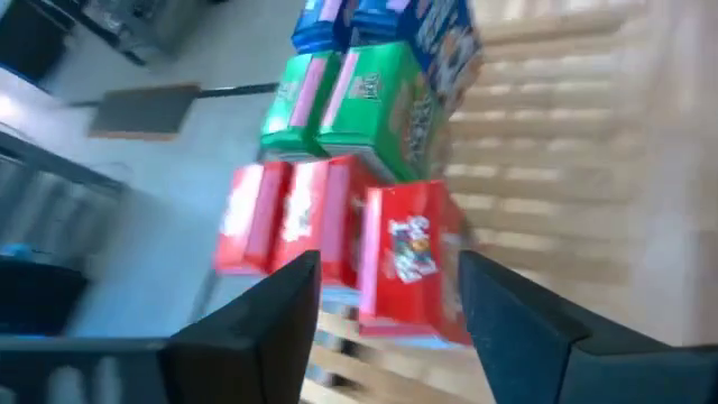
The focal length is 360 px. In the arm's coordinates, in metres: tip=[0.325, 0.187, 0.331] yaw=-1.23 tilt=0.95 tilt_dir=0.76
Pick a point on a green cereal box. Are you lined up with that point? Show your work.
Green cereal box: at (383, 121)
Spot straight below the gripper: (501, 337)
Offset right in the image ≈ -0.026 m
Offset up in the image ≈ 0.106 m
Image right, in the arm's axes = (cos(yaw), sin(yaw)) = (cos(-1.23), sin(-1.23)) = (0.334, -0.942)
Image up, in the arm's axes = (-sin(yaw), cos(yaw)) = (0.942, 0.334)
Move = offset right · image right + offset up · image up = -0.026 · (0.334, -0.942) + 0.106 · (0.942, 0.334) = (0.091, 0.060) m
Target = tip + move = (0.325, 0.187) + (0.091, 0.060) = (0.416, 0.247) m
Distance to move = √(0.091² + 0.060²) = 0.109 m
Lined up (within 0.02 m)? 0.109 ≥ 0.02, so no
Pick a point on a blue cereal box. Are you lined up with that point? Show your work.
Blue cereal box: at (322, 29)
Spot straight below the gripper: (501, 337)
Offset right in the image ≈ -0.063 m
Offset up in the image ≈ 0.193 m
Image right, in the arm's axes = (cos(yaw), sin(yaw)) = (cos(-1.23), sin(-1.23)) = (0.334, -0.942)
Image up, in the arm's axes = (-sin(yaw), cos(yaw)) = (0.942, 0.334)
Move = offset right · image right + offset up · image up = -0.063 · (0.334, -0.942) + 0.193 · (0.942, 0.334) = (0.161, 0.124) m
Target = tip + move = (0.325, 0.187) + (0.161, 0.124) = (0.486, 0.311) m
Distance to move = √(0.161² + 0.124²) = 0.203 m
Lined up (within 0.02 m)? 0.203 ≥ 0.02, so no
